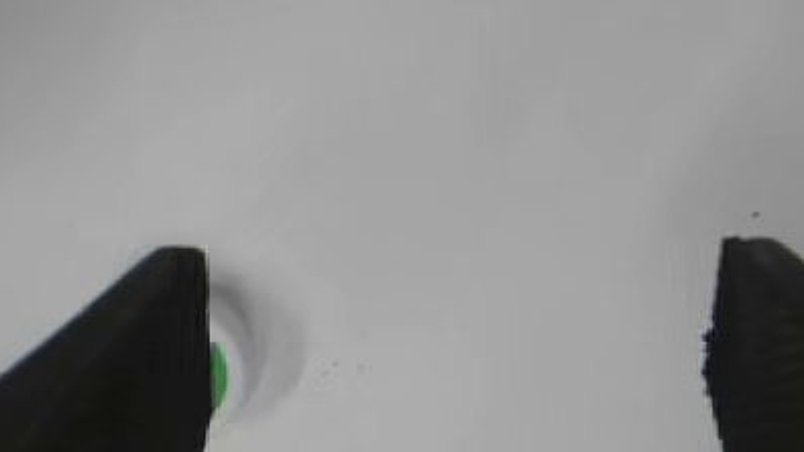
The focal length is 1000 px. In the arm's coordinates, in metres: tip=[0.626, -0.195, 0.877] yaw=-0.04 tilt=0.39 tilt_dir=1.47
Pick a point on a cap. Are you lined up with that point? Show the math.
Cap: pixel (239, 359)
Where the gripper would land: (446, 210)
Gap right in the image ≈ -0.044 m
Gap up in the image ≈ -0.031 m
Image right, in the arm's axes = (cos(yaw), sin(yaw)) = (cos(-0.04), sin(-0.04)) = (0.999, -0.040)
Image up, in the arm's axes = (-sin(yaw), cos(yaw)) = (0.040, 0.999)
Move = gap right * image right + gap up * image up = -0.044 * (0.999, -0.040) + (-0.031) * (0.040, 0.999) = (-0.045, -0.029) m
New position = tip + move = (0.626, -0.195) + (-0.045, -0.029) = (0.581, -0.224) m
Length of the move = sqrt((-0.045)^2 + (-0.029)^2) = 0.054 m
Lined up (within 0.02 m)? 0.054 >= 0.02, so no
